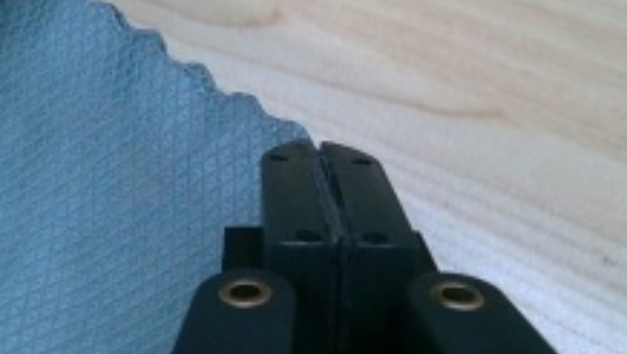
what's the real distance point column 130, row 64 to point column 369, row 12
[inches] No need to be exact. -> 3 in
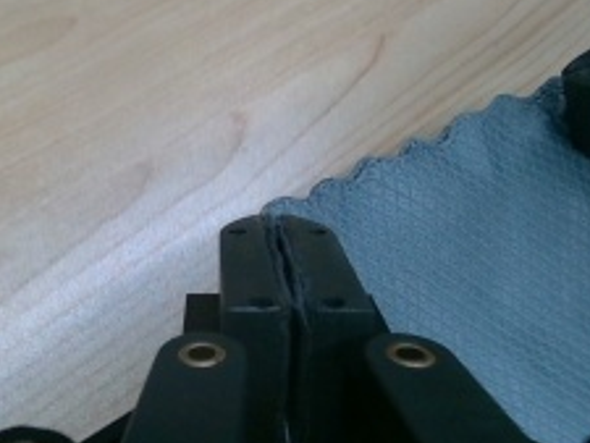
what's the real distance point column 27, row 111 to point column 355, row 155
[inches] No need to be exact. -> 4 in
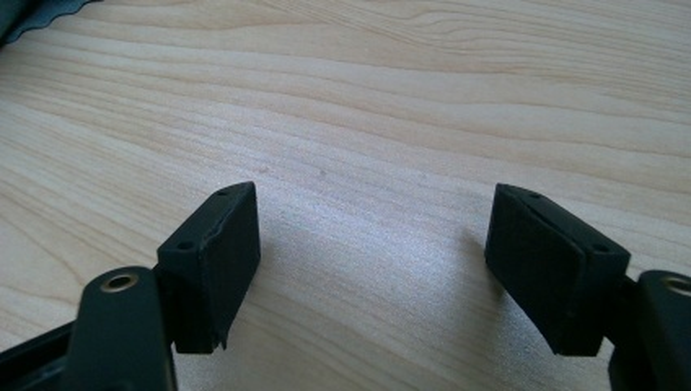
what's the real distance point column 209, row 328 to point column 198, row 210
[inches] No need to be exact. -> 1 in
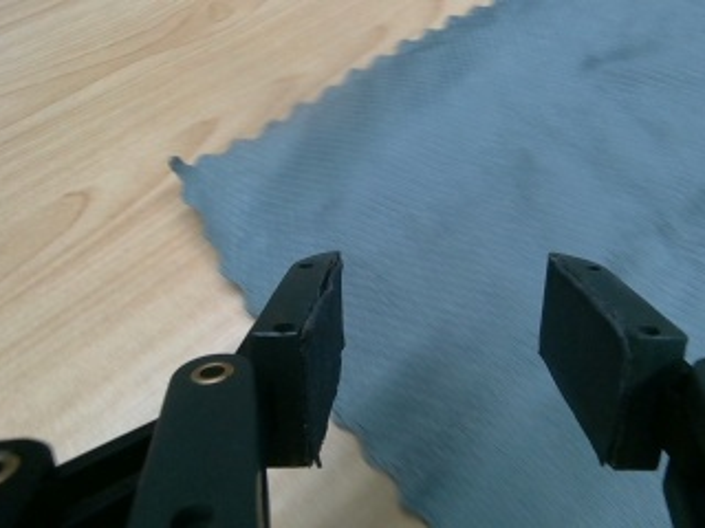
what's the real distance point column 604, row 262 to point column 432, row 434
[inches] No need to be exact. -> 3 in
